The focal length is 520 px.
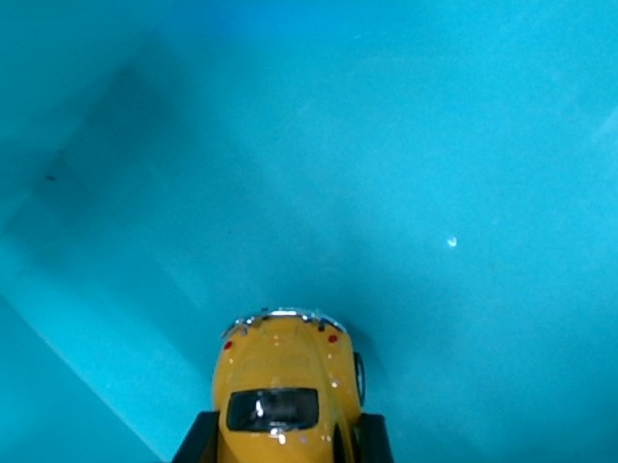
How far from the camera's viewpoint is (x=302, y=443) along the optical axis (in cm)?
13.9

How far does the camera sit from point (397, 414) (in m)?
0.18

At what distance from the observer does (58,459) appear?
18.5 cm

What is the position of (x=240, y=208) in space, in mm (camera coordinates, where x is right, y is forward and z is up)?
(-22, 173, 7)

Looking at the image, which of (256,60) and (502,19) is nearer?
(502,19)

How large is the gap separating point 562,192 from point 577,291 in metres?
0.03

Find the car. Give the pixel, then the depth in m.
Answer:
(286, 446), 0.139 m

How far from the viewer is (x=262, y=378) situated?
0.489ft

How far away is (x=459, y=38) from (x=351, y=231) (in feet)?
0.21

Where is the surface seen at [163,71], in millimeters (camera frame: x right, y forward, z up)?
(-46, 168, 51)

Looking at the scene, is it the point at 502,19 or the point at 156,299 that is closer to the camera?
the point at 502,19

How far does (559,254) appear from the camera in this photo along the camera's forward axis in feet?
0.49

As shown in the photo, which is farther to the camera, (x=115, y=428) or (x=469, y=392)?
(x=115, y=428)

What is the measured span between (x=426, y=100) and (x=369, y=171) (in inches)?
1.04

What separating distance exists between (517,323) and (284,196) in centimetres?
8.4

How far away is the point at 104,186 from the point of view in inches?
7.28

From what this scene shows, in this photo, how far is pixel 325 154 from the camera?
0.16m

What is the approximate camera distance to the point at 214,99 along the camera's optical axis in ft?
0.54
